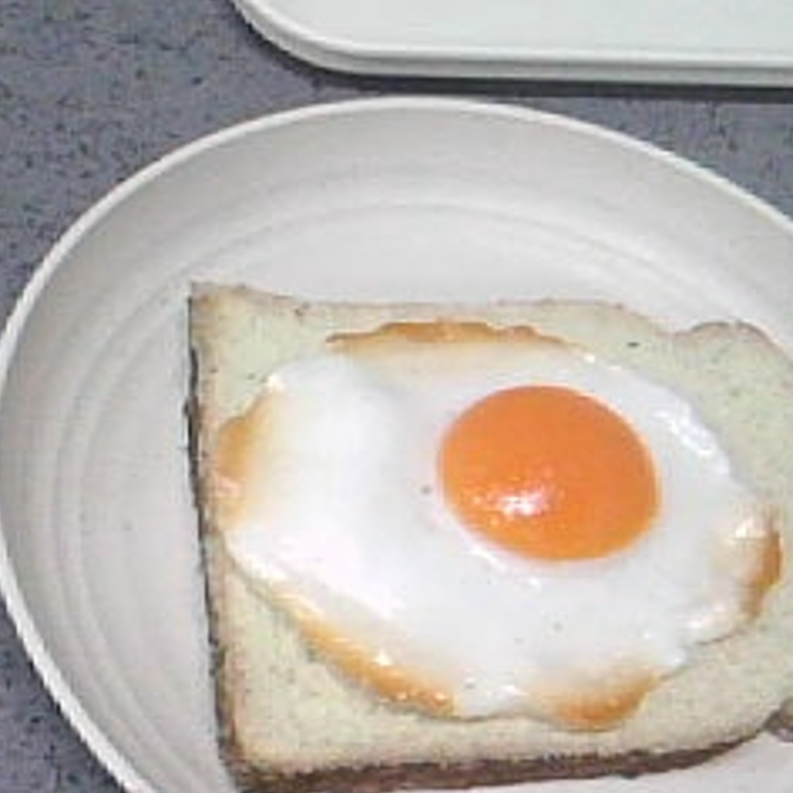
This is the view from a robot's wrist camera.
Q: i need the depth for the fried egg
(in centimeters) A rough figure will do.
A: 30 centimeters
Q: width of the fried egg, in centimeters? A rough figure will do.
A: 9 centimeters
